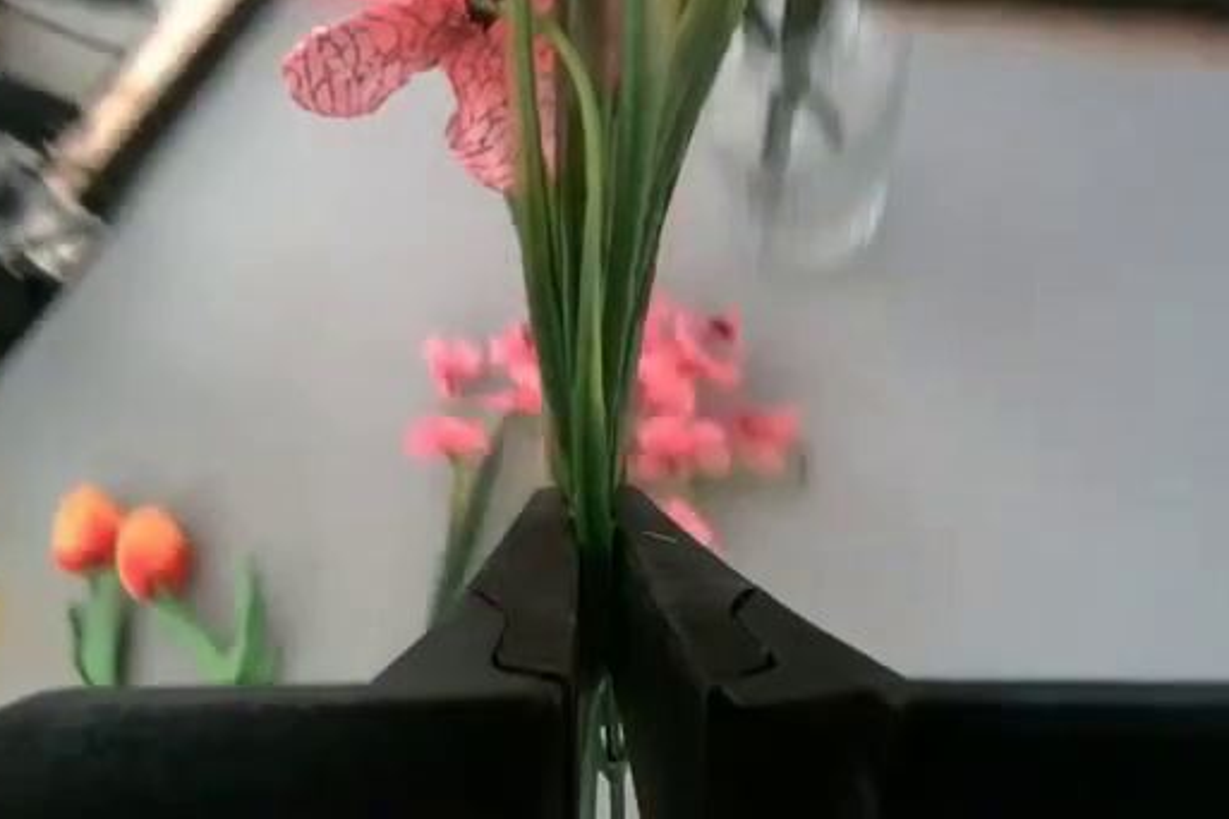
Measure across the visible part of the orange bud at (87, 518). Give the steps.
Real span ≈ 4.7 cm
Edge pixels: (73, 571), (96, 486)
Span in the image = √((96 - 73)² + (571 - 486)²) = 88 px
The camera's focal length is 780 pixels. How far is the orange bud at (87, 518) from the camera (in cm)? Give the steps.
Depth = focal length · real span / span in the image = 780 · 4.7 / 88 = 41.7 cm
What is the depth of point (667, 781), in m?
0.07
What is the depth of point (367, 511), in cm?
37.1
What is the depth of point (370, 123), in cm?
51.6
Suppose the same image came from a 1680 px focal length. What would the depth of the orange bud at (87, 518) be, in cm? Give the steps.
Depth = focal length · real span / span in the image = 1680 · 4.7 / 88 = 89.7 cm
